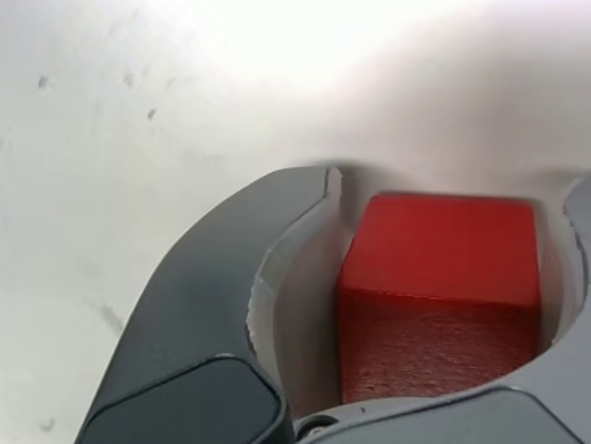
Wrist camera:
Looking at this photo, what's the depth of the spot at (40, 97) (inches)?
6.8 inches

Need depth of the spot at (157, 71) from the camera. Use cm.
16.0 centimetres

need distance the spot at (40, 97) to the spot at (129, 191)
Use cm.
3.7 centimetres

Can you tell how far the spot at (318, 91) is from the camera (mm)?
151 millimetres

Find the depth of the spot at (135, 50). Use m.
0.159 metres

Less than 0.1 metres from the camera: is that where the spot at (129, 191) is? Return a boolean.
false

